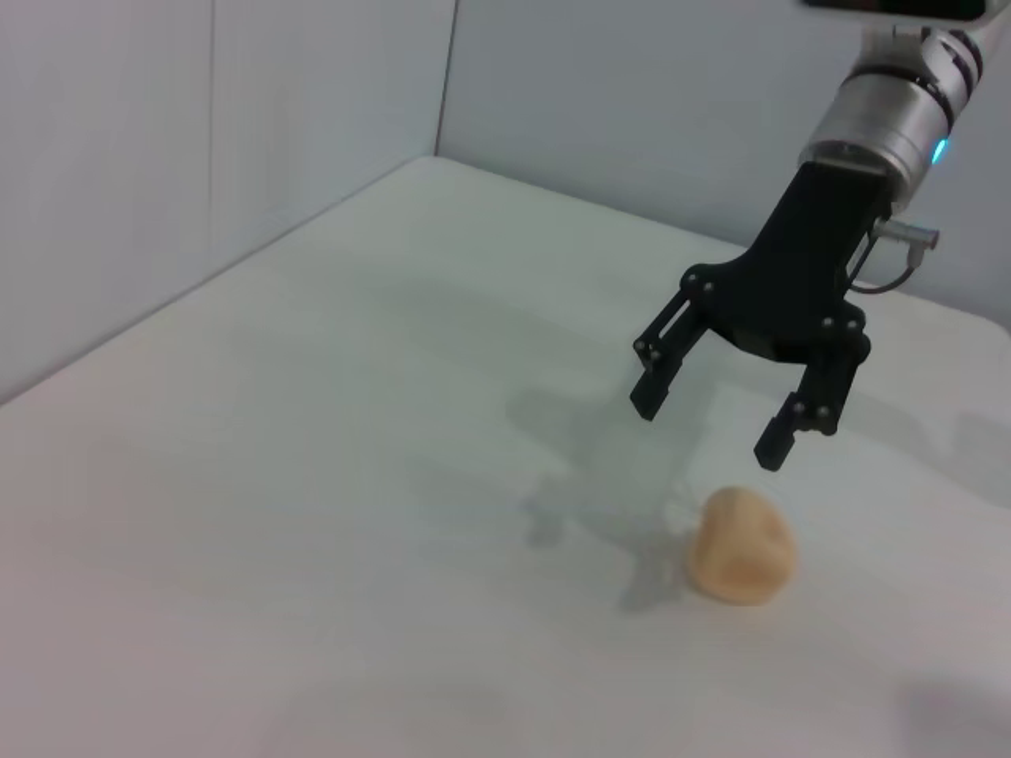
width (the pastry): 53 mm.
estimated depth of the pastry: 495 mm.
